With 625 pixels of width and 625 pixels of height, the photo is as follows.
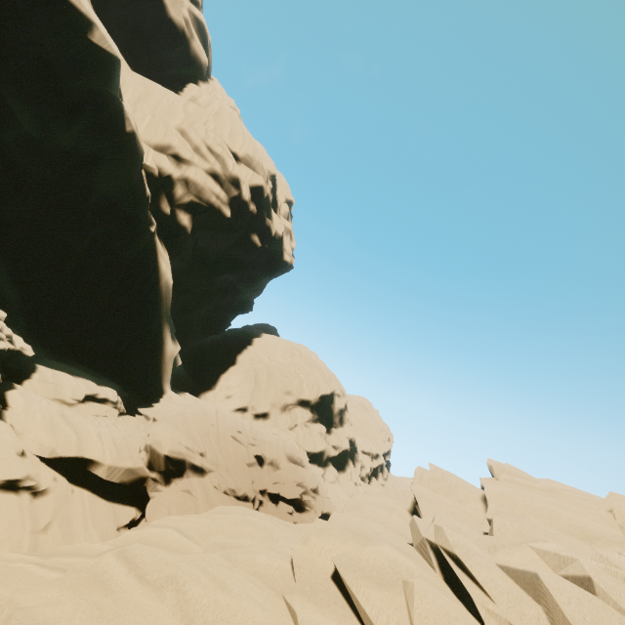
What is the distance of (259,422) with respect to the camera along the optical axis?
27875 millimetres

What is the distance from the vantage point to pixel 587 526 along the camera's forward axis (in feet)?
15.8

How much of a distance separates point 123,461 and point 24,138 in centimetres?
1539

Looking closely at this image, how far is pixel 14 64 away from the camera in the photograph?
1307 cm

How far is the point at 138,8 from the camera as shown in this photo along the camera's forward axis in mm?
29703

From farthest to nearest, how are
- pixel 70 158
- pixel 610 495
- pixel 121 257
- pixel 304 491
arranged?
pixel 304 491, pixel 121 257, pixel 70 158, pixel 610 495

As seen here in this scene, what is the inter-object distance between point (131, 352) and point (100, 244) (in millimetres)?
6670

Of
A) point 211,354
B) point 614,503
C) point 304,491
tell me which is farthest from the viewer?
point 211,354

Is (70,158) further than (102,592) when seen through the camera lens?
Yes

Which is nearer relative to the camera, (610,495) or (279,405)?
(610,495)

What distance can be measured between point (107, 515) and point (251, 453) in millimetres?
9156

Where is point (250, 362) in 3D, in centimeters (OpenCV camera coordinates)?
(-631, 512, 3180)

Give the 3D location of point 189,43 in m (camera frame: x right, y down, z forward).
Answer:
(-13.62, -29.89, 34.72)

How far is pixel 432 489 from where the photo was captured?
21.6ft

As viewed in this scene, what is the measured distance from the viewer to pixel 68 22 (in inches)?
527

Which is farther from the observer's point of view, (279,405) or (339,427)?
(339,427)

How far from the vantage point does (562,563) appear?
3.27 m

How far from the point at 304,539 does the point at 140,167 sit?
20.7 meters

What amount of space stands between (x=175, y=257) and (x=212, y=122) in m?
15.1

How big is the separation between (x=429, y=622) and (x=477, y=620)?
1.88ft

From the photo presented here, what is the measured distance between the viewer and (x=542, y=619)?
2.78 meters

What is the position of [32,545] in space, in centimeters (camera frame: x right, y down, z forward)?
(-734, 611, 820)

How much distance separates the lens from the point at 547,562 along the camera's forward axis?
3.42 meters
